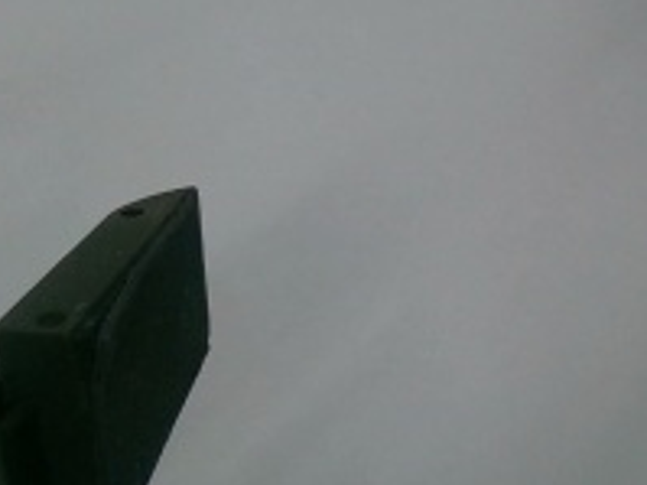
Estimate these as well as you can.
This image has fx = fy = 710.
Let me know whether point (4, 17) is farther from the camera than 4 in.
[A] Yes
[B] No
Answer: A
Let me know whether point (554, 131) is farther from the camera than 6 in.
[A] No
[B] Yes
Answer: B
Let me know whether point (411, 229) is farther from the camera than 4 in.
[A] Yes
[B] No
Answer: A
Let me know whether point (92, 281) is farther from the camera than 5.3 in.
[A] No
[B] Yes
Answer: A
